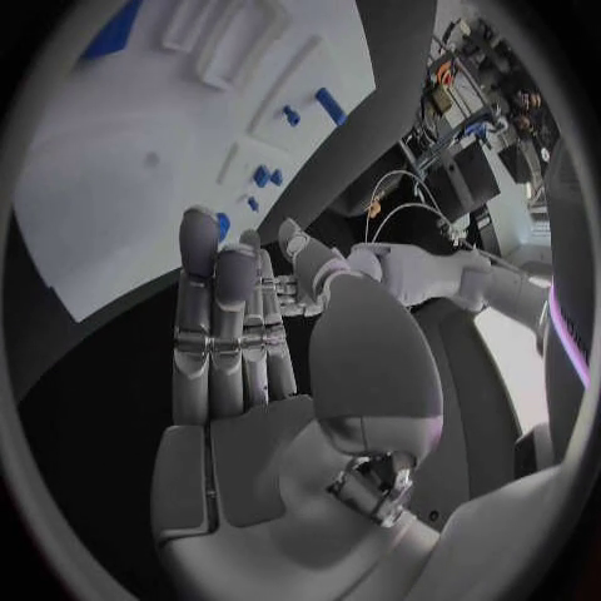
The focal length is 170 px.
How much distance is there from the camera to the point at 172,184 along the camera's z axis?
0.131 metres

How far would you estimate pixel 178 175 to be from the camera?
5.09 inches

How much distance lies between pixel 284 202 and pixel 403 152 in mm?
1043

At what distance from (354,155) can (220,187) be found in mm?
371

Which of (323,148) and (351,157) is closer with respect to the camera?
(323,148)

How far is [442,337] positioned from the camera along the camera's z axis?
1.774m

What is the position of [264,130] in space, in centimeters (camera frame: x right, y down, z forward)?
(-3.5, -15.6, 15.5)

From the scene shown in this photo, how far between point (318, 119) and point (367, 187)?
1169 mm

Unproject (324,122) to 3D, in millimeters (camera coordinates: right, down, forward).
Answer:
(45, -214, 197)

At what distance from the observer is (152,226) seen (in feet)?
0.487

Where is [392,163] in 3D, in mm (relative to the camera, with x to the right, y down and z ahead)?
(725, -812, 971)

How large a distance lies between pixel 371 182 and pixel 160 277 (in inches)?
53.56

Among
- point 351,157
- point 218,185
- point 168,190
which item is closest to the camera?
point 168,190

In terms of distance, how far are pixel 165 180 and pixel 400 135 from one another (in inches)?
25.04

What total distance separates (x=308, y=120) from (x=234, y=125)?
4.27 inches

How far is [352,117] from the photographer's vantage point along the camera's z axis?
22.2 cm

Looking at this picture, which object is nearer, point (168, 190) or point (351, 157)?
point (168, 190)

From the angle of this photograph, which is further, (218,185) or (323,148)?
(323,148)

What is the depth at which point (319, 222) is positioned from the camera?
6.064 ft

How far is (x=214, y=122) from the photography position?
11.0cm

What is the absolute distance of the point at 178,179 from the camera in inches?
5.24

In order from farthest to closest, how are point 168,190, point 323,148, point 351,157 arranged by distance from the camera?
point 351,157 > point 323,148 > point 168,190

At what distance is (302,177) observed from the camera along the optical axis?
329mm
